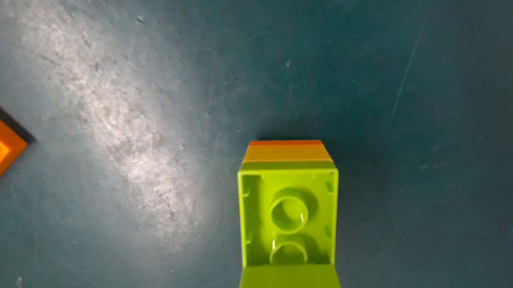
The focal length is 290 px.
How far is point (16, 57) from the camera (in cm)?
11.9
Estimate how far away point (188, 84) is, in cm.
12.5
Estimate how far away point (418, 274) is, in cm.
15.6
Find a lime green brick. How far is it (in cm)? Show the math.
Location: (286, 191)
Edge pixels: (240, 214), (336, 213)
Span in pixels = sqrt((336 - 240)^2 + (214 - 213)^2) = 96 px
Actual span ≈ 3.3 cm
Distance = focal length * actual span / span in pixels = 290 * 3.3 / 96 = 10.0 cm
